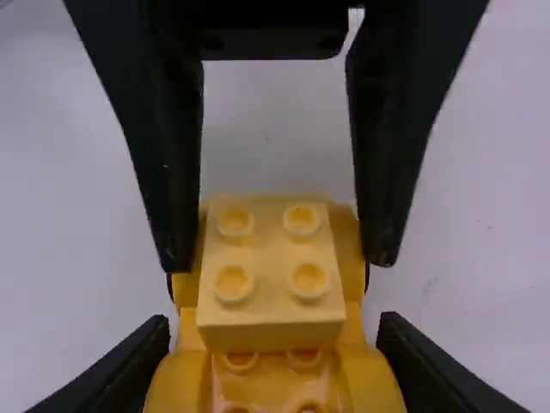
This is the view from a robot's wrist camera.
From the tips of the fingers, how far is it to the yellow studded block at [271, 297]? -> 2.4 cm
